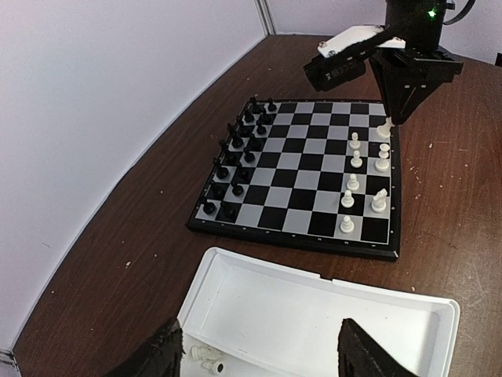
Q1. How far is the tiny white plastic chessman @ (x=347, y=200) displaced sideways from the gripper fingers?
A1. 10.5 cm to the right.

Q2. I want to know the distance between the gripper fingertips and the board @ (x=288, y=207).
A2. 24.7 cm.

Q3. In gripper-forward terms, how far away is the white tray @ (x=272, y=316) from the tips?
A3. 13.1 cm.

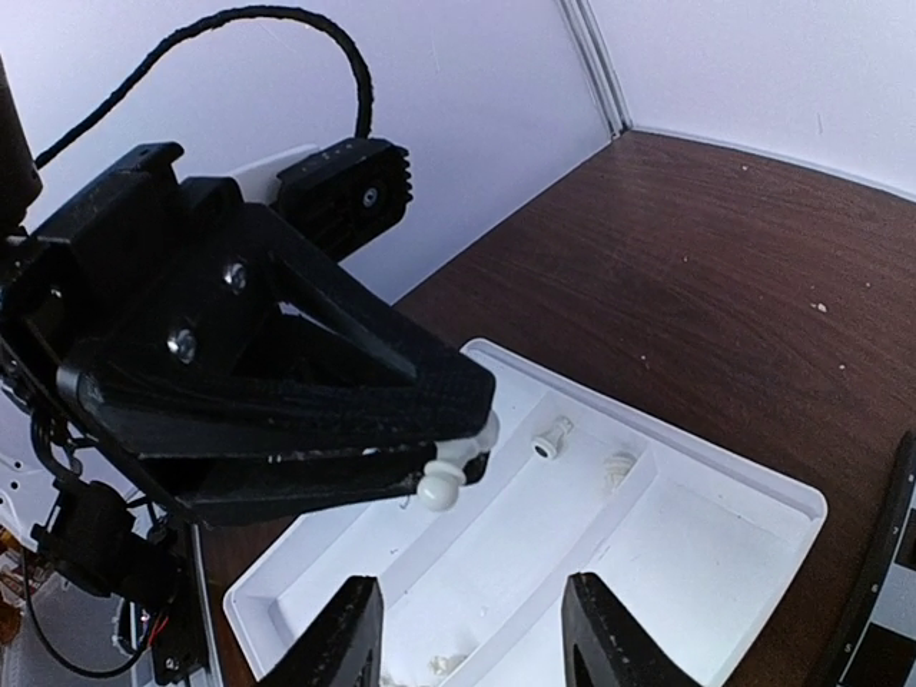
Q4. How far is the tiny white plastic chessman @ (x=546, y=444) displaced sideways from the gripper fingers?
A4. 5.0 cm to the right.

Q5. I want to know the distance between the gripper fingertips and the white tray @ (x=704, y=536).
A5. 19.3 cm.

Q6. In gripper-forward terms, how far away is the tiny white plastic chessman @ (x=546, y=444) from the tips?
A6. 19.2 cm.

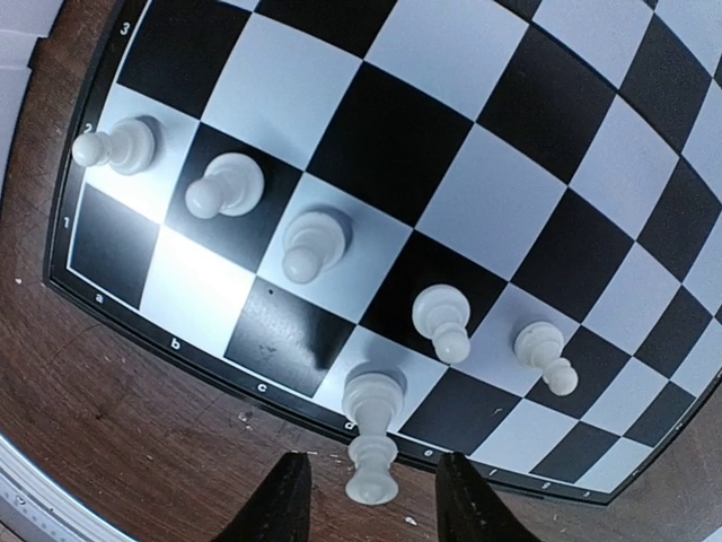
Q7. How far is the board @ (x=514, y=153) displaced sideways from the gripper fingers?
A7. 3.6 cm to the right.

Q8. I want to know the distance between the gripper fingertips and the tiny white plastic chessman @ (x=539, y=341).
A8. 6.0 cm.

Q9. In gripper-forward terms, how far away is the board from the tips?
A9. 3.3 cm.

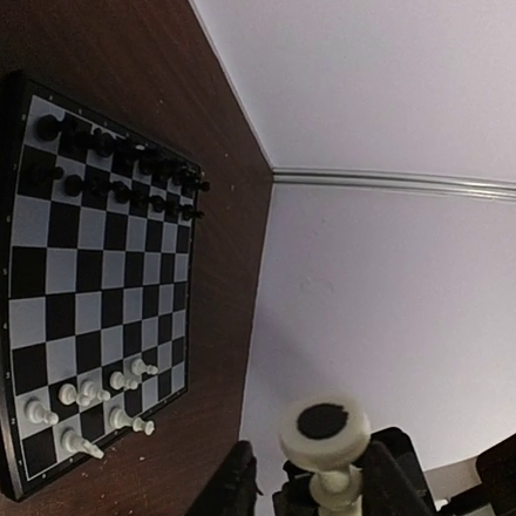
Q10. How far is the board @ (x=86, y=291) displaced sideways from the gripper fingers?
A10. 17.2 cm to the left.

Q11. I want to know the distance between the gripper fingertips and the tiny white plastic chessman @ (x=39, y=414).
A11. 21.9 cm.

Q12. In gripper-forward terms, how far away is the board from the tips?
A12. 16.9 cm.

